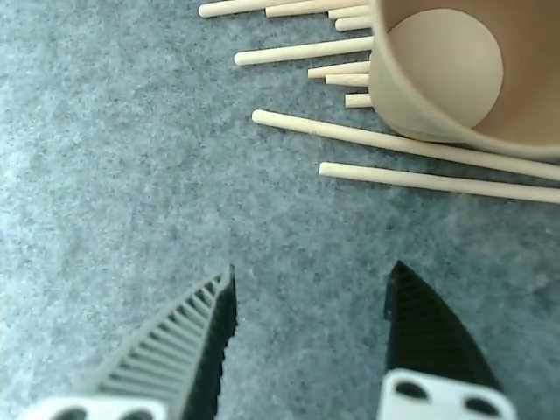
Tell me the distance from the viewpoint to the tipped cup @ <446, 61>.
Roughly 6.4 in.
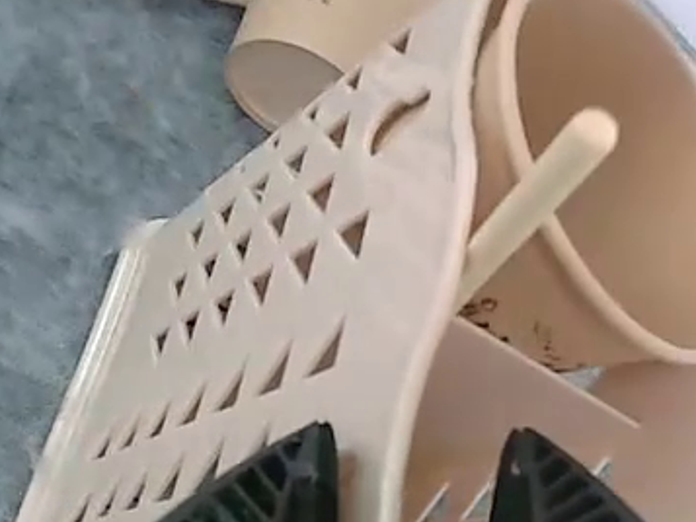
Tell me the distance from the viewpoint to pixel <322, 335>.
Roughly 6.0 in.
